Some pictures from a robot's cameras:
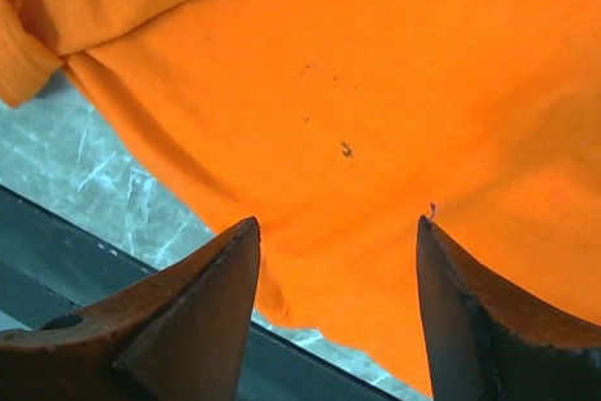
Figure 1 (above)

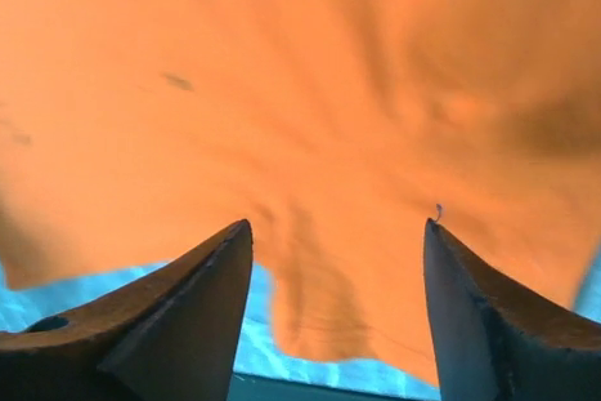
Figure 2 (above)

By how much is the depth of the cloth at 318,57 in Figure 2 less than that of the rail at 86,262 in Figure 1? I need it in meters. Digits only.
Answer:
0.163
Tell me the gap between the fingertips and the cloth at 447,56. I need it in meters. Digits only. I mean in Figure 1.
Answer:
0.112
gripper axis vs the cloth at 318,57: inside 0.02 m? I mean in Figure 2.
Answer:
yep
